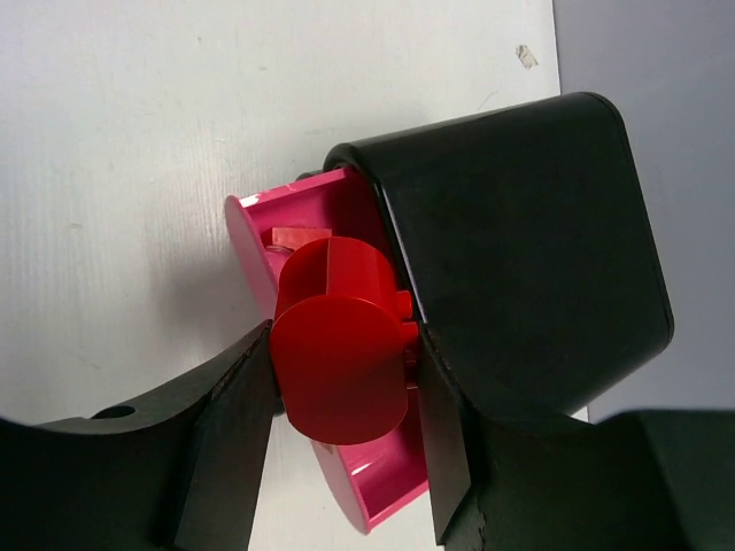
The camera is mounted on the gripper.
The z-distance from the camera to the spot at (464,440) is 72 millimetres.
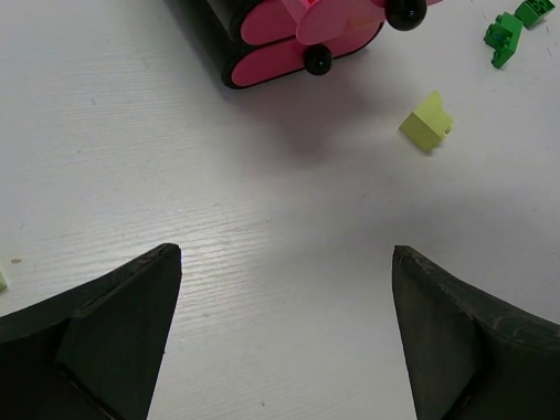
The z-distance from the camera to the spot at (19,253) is 337 millimetres.
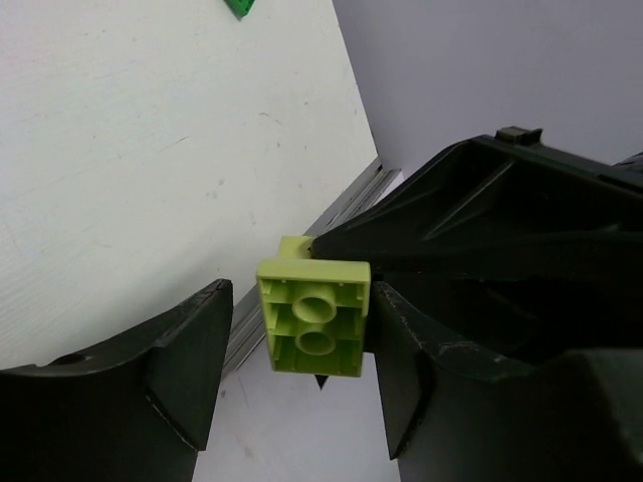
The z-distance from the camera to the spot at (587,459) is 35 millimetres.
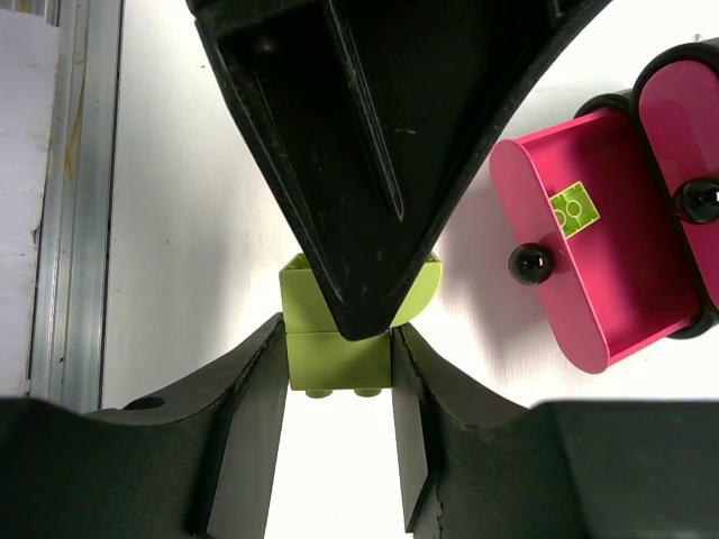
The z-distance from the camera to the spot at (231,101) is 85 millimetres.
